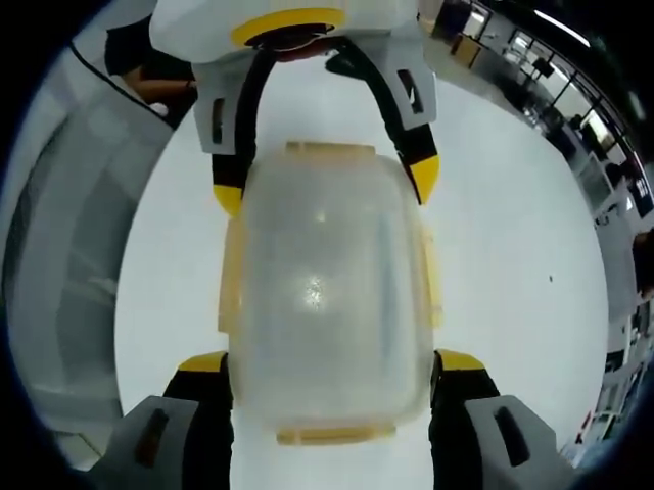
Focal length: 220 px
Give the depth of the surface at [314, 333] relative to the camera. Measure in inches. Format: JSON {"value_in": 4.4}
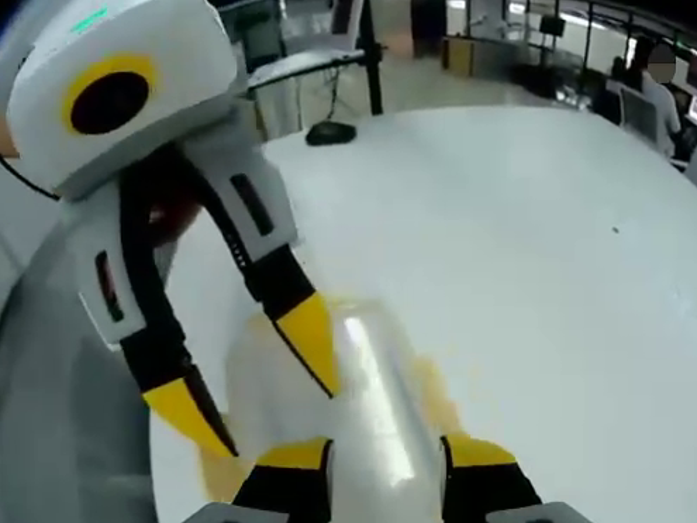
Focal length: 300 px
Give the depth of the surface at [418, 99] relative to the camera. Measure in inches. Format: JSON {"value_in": 116.7}
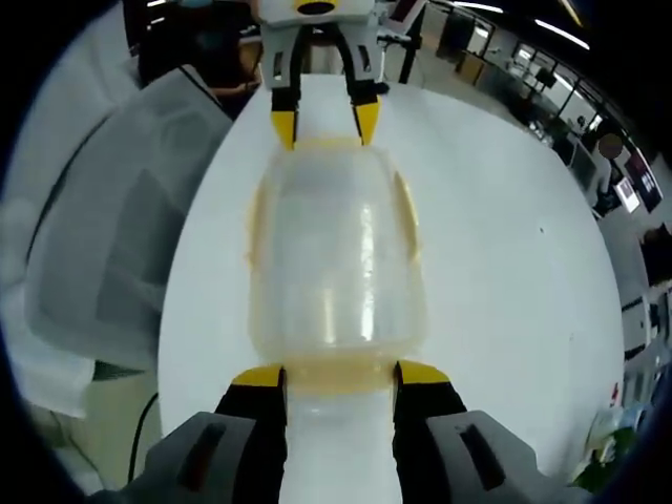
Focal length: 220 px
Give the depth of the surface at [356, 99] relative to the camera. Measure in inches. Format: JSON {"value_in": 6.0}
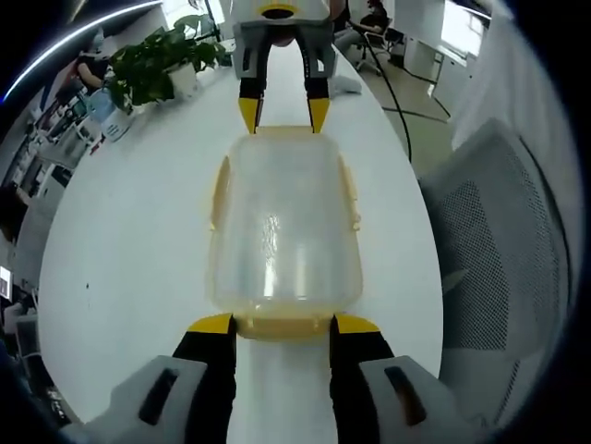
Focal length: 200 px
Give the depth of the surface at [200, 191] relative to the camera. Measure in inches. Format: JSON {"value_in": 10.6}
